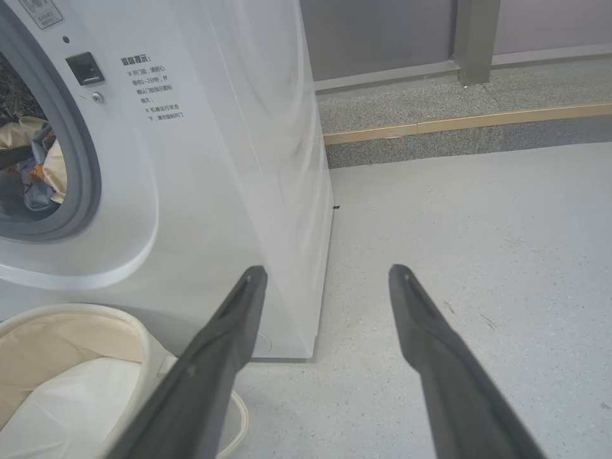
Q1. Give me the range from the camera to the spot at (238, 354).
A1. 8.4 centimetres.

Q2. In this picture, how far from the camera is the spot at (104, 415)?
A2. 44.3 centimetres.

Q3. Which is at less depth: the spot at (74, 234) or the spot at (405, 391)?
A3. The spot at (74, 234).

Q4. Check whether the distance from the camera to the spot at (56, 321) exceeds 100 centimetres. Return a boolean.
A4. False

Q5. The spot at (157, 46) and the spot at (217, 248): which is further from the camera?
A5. The spot at (217, 248).

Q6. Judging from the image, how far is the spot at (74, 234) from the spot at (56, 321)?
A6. 16.8 centimetres.

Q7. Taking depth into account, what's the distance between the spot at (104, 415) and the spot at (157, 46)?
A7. 47.7 centimetres.

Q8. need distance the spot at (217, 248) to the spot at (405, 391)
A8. 35.4 centimetres.

